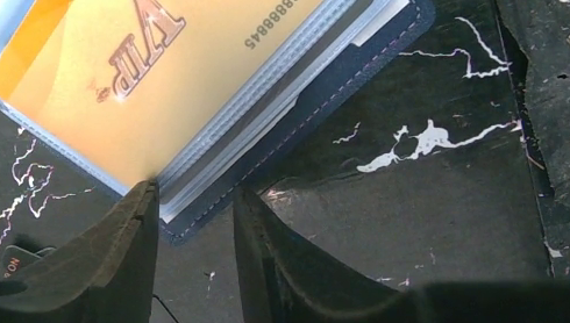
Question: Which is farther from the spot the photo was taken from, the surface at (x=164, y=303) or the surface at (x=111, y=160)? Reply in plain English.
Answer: Of the surface at (x=164, y=303) and the surface at (x=111, y=160), the one farther from the camera is the surface at (x=164, y=303).

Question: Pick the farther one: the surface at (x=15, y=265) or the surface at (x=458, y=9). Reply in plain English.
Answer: Of the surface at (x=15, y=265) and the surface at (x=458, y=9), the camera is farther from the surface at (x=15, y=265).

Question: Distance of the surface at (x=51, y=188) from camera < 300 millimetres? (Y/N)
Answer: Y

